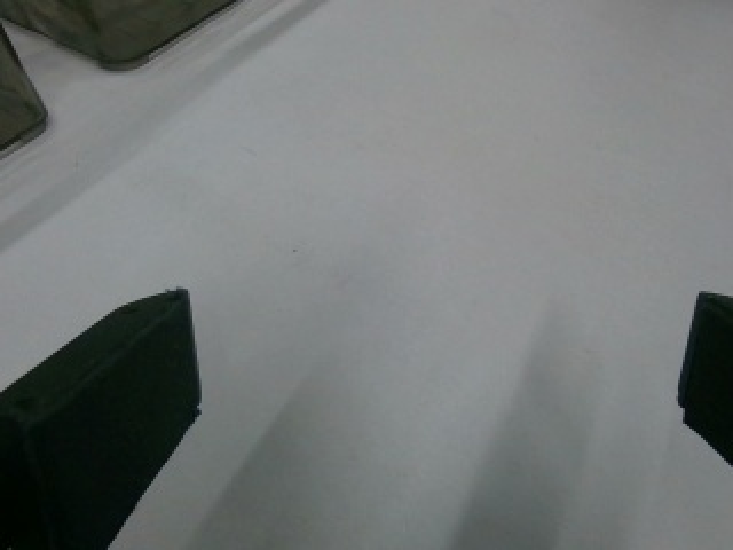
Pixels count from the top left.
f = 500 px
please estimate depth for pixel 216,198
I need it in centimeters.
16.1 centimeters from the camera.
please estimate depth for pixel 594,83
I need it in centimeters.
21.5 centimeters from the camera.
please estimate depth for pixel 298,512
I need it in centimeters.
11.0 centimeters from the camera.
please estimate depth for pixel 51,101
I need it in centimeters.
18.2 centimeters from the camera.
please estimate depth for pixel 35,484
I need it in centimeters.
5.3 centimeters from the camera.
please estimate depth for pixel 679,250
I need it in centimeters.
16.3 centimeters from the camera.
